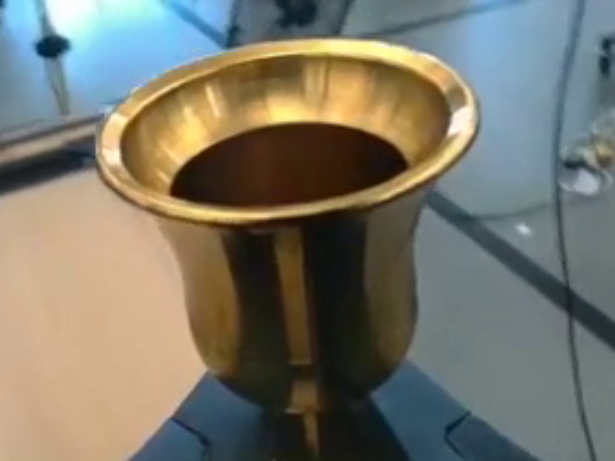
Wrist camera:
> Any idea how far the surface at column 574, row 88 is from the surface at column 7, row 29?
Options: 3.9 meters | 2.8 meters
2.8 meters
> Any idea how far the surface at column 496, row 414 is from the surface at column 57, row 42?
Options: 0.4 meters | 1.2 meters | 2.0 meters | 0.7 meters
1.2 meters
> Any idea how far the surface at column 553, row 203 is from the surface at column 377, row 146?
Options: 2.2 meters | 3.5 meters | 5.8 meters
2.2 meters
